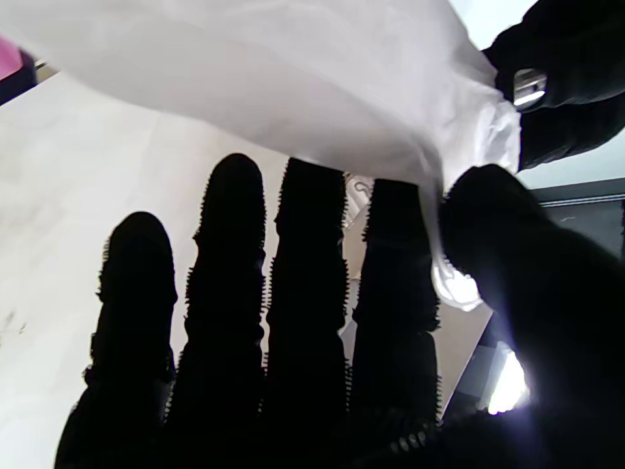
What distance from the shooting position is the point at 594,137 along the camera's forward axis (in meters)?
0.169

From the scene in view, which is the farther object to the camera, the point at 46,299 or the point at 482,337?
the point at 482,337

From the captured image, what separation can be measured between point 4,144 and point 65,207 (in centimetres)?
11.1

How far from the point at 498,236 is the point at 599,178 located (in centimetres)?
314.5

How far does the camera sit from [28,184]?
19.21 inches

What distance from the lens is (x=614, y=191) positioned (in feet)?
8.225

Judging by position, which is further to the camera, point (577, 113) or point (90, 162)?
point (90, 162)

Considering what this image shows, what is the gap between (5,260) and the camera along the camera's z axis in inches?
18.59

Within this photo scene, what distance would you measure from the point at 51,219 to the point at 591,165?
293.9 cm

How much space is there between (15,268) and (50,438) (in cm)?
25.5

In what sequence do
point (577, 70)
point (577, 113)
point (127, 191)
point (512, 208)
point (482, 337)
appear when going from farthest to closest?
point (482, 337) → point (127, 191) → point (577, 113) → point (577, 70) → point (512, 208)

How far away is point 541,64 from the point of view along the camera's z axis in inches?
5.06

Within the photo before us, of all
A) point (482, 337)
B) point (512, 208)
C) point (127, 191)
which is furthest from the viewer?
point (482, 337)

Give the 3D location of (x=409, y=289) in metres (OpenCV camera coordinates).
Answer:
(0.026, 0.015, 0.097)

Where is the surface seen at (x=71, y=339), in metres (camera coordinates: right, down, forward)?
(-0.364, 0.159, 0.522)

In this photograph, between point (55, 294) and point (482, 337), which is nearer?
point (55, 294)

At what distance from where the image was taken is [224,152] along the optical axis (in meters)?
0.656

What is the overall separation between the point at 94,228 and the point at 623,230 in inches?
122.63

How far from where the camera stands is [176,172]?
2.001 feet

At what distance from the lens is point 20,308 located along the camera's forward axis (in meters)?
0.483

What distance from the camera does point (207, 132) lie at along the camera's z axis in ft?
2.092

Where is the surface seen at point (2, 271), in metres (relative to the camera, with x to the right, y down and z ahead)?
(-0.429, 0.051, 0.470)

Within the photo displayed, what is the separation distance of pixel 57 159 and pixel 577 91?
60.8 cm
